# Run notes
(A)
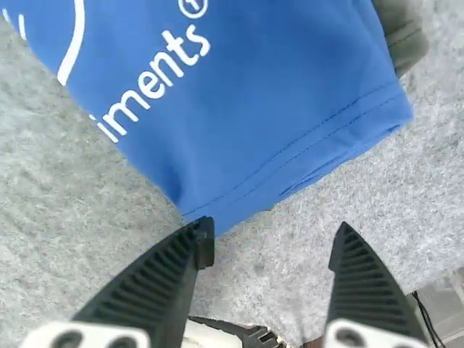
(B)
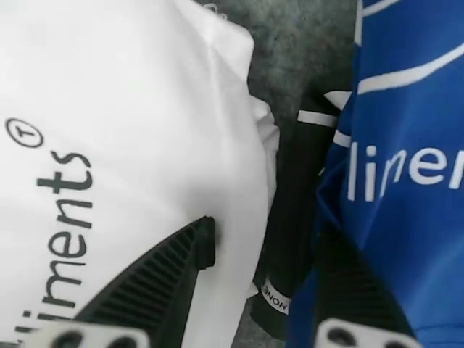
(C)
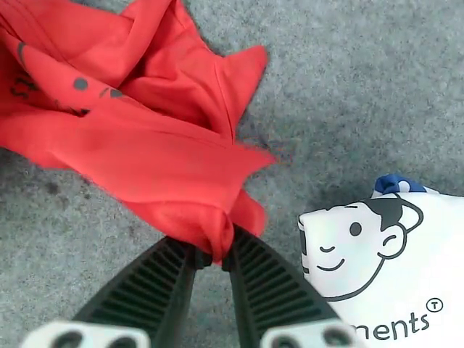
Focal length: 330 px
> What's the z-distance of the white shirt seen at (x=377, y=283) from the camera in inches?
9.5 in
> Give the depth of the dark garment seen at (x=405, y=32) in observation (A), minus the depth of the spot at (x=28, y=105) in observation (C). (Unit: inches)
-3.0 in
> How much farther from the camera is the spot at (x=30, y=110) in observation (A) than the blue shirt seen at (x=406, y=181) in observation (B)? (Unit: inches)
3.8 in
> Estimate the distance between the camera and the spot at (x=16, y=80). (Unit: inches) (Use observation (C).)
9.2 in
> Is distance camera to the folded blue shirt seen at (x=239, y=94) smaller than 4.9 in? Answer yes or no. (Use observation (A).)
No
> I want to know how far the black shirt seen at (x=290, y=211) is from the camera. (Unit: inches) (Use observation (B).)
6.1 in
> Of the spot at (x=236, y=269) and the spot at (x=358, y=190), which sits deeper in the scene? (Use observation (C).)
The spot at (x=358, y=190)
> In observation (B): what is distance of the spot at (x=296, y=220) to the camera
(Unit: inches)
6.0 in
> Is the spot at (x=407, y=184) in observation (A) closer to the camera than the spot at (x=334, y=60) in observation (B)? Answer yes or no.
No
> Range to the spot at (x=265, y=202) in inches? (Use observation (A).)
6.7 in
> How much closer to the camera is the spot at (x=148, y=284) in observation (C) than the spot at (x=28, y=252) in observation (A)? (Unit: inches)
6.3 in
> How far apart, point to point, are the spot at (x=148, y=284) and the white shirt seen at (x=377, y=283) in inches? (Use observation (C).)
7.9 in
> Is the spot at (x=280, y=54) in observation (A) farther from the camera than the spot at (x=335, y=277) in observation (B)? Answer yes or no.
Yes
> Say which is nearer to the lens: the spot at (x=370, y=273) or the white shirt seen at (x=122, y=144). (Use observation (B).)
The spot at (x=370, y=273)
